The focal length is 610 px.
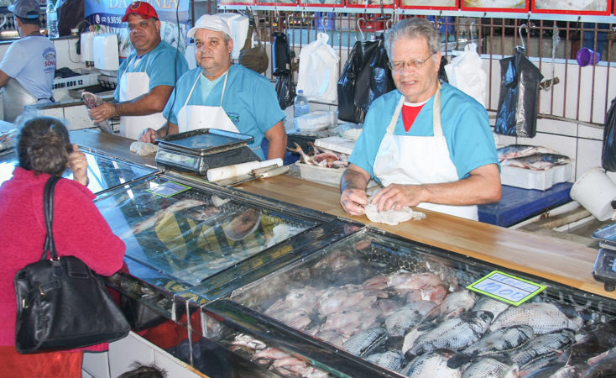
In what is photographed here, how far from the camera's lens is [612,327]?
165 cm

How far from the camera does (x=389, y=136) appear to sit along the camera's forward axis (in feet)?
9.38

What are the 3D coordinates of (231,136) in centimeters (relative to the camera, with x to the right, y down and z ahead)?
(-42, -29, 336)

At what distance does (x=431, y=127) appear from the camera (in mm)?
2744

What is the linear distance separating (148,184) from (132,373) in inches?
44.1

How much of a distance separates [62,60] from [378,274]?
7.49 m

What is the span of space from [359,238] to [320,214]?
11.8 inches

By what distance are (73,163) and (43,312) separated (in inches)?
29.9

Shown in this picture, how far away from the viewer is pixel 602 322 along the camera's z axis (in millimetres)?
1683

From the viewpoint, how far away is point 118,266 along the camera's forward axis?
2146 mm

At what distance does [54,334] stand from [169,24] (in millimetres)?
5643

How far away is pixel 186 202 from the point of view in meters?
2.87

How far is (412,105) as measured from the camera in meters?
2.80

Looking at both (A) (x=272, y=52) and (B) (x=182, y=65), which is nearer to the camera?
(B) (x=182, y=65)

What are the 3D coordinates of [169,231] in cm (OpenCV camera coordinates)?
(-58, 18, 257)

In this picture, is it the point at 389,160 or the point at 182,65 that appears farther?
the point at 182,65

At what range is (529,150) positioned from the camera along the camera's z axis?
4.43m

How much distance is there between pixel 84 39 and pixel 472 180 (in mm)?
6927

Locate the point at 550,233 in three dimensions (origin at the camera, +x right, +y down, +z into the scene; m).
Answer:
(1.52, 0.28, 3.85)

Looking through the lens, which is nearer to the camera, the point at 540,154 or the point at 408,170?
the point at 408,170

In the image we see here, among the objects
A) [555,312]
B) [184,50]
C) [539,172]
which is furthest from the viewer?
[184,50]

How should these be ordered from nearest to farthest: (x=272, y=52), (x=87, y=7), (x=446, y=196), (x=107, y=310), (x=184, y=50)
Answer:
(x=107, y=310) < (x=446, y=196) < (x=272, y=52) < (x=184, y=50) < (x=87, y=7)

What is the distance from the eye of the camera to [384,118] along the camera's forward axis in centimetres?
290
